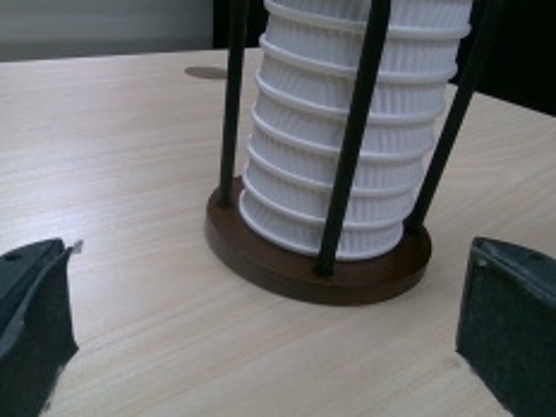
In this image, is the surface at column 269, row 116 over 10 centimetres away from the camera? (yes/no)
Yes.
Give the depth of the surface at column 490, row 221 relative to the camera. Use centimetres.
30.9
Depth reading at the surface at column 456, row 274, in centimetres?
25.3
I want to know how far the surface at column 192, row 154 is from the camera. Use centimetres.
33.2
